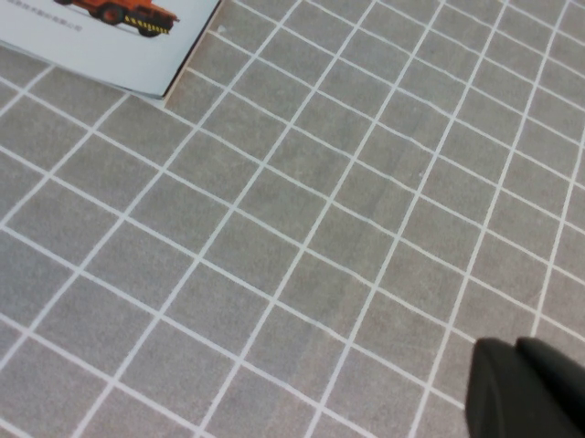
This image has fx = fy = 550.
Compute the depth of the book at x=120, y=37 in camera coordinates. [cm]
36.7 centimeters.
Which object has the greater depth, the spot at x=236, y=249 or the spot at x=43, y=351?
The spot at x=236, y=249.
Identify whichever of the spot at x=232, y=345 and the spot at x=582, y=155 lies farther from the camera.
The spot at x=582, y=155.
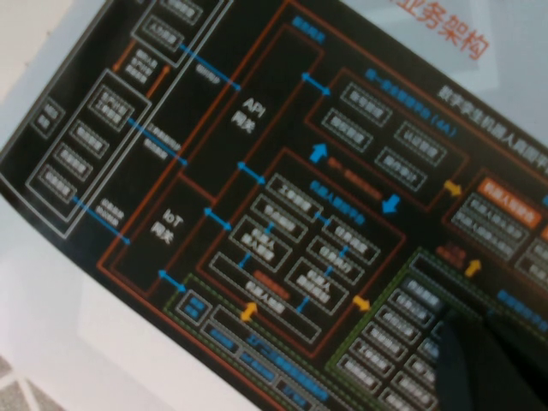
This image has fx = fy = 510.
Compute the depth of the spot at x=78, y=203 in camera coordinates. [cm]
14.1 centimeters.
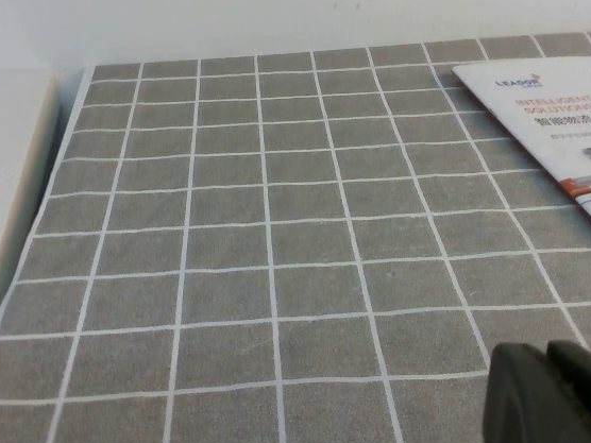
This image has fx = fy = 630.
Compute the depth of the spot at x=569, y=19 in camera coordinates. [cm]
60.8 centimeters.
